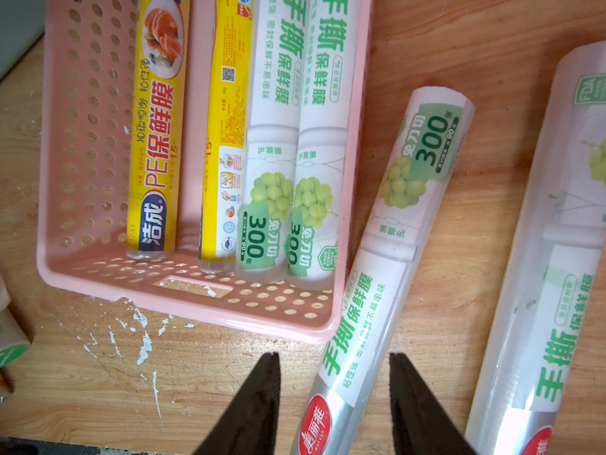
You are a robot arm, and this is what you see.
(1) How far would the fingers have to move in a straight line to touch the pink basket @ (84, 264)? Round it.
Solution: 0.26 m.
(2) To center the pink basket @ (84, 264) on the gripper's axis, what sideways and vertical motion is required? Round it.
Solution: Left 0.23 m, then down 0.04 m.
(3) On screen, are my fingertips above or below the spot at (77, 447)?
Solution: Above.
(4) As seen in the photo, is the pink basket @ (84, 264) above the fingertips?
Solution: Yes.
